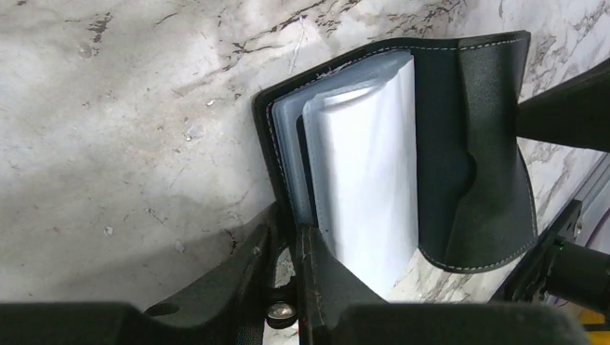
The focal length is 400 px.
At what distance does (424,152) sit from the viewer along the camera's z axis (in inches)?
6.92

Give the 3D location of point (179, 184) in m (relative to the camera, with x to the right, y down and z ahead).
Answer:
(-0.039, 0.004, 0.124)

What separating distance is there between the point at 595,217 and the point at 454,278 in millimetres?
465

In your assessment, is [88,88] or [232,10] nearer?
[88,88]

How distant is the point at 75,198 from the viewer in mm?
104

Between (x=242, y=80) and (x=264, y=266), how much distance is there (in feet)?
0.194

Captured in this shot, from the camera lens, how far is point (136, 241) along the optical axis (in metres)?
0.118

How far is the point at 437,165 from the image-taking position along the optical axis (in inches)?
6.90

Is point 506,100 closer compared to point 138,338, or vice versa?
point 138,338

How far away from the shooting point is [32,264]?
10.1 centimetres

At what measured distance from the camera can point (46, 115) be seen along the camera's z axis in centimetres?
9.6

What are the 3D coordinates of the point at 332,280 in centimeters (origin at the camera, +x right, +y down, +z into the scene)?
(0.6, 2.4, 9.1)

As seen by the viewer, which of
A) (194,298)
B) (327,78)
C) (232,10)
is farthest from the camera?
(327,78)

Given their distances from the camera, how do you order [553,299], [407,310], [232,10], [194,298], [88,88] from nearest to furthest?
1. [407,310]
2. [194,298]
3. [88,88]
4. [232,10]
5. [553,299]

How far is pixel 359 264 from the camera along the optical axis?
0.525 feet

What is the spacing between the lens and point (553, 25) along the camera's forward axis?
30.8 cm

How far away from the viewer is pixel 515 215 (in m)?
0.182

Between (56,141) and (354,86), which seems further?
(354,86)

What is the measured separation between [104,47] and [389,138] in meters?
0.101

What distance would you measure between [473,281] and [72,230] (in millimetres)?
301

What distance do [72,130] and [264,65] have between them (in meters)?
0.062

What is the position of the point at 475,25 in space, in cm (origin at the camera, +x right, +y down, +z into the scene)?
(9.5, -8.2, 22.6)

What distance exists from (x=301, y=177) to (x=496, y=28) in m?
0.177
